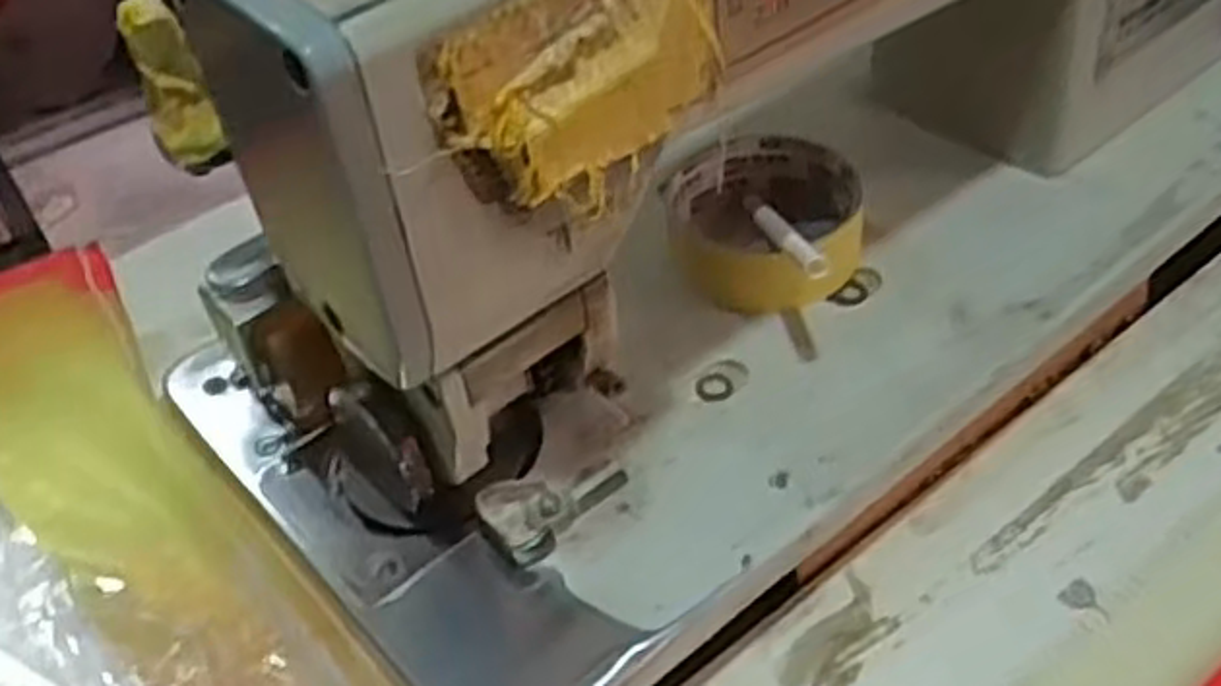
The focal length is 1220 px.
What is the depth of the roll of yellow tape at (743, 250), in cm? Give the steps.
Edges: (668, 225), (863, 225)
Actual size ≈ 8.1 cm
Size in pixels = 863 - 668 = 195 px
Distance from the camera = focal length * actual size / size in pixels = 1220 * 8.1 / 195 = 50.7 cm
